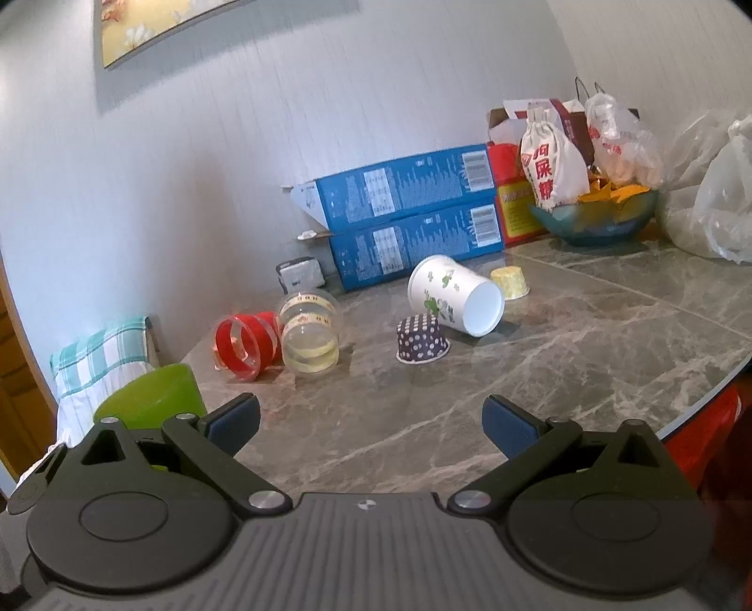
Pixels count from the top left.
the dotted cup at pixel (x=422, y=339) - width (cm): 4.6
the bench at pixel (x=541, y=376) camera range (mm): 220
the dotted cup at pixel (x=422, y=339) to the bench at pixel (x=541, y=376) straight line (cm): 10.6
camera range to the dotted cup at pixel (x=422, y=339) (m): 0.291
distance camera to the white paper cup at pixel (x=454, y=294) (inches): 11.7
